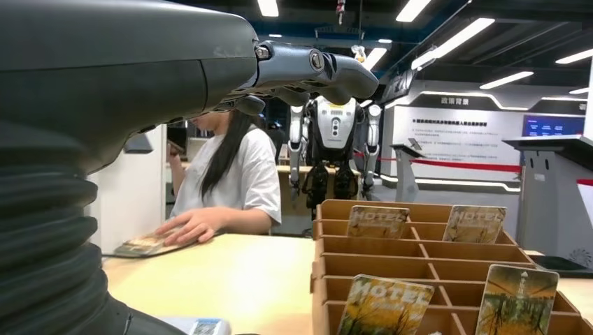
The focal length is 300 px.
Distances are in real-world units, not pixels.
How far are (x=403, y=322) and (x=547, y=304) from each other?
0.367 ft

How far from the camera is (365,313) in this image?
20.3 centimetres

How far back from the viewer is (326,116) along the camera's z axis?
7.048ft

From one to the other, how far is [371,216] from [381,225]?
0.015m

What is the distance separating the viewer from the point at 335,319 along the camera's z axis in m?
0.218

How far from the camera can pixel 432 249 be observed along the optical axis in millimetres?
285

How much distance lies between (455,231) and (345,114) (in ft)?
6.271

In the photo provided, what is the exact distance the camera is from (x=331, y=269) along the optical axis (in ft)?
0.867

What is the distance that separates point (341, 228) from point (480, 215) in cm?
13.1

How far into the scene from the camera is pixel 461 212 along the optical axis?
28.1 centimetres

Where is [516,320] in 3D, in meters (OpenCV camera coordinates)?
(0.162, 0.115, 0.220)

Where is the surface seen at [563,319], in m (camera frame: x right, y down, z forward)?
(0.197, 0.114, 0.222)

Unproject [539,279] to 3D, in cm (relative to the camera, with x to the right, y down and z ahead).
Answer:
(17.6, 8.3, 21.7)

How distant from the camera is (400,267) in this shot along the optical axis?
0.865ft

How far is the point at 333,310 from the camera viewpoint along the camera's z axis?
0.715ft

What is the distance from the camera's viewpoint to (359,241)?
28.4cm

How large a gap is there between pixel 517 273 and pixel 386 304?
10.2 cm
